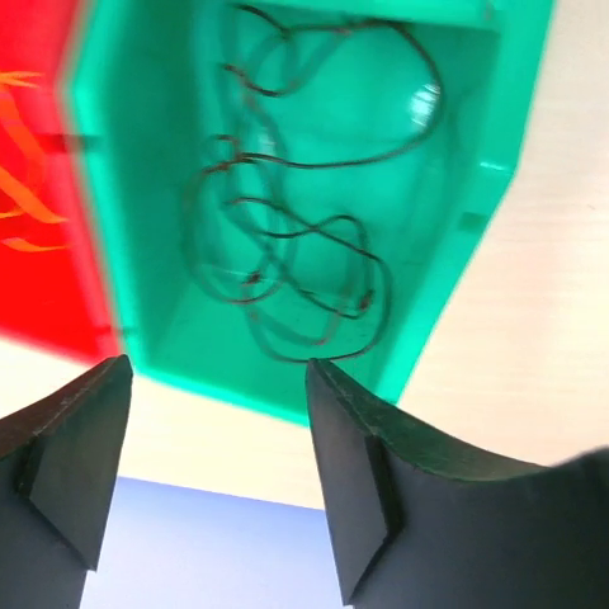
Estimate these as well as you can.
[request] Say whether the green plastic bin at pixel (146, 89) is less than 5 centimeters from the pincer tips. Yes or no?
[reply] No
